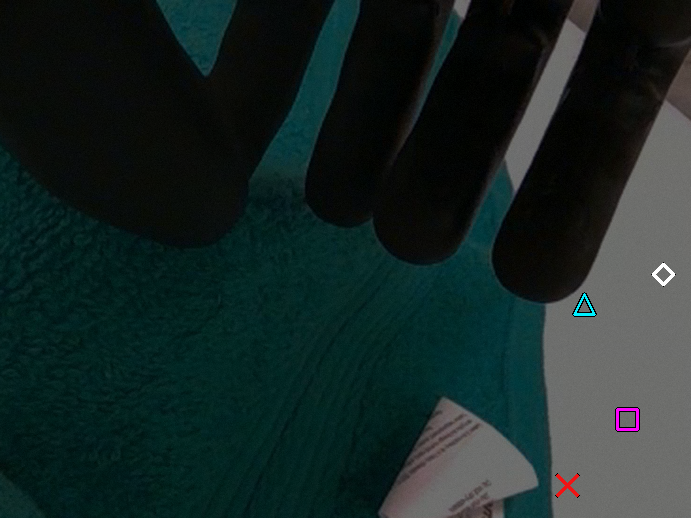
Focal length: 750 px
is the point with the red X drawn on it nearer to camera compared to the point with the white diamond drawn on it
yes
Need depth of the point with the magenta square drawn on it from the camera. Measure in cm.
30.8 cm
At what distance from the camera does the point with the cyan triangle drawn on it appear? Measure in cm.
34.8 cm
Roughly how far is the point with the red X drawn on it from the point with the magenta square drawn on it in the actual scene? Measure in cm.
5.5 cm
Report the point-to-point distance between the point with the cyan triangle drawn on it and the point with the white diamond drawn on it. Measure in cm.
8.2 cm
